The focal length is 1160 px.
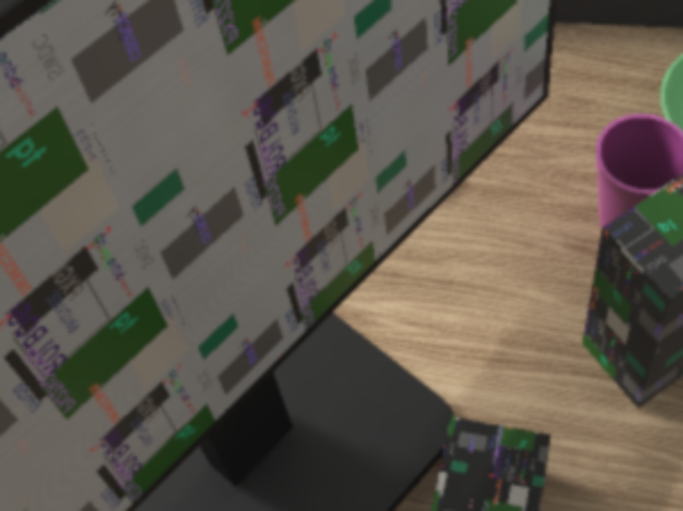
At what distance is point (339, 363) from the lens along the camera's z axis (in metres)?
0.84

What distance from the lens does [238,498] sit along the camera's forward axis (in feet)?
2.62

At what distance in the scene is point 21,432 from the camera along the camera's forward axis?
54.4cm

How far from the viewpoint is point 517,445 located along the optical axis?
0.73 meters

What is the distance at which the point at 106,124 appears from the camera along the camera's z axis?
0.46 metres

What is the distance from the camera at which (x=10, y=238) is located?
458 millimetres

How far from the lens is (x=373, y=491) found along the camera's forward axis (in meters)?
0.79

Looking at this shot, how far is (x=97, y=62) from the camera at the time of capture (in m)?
0.43
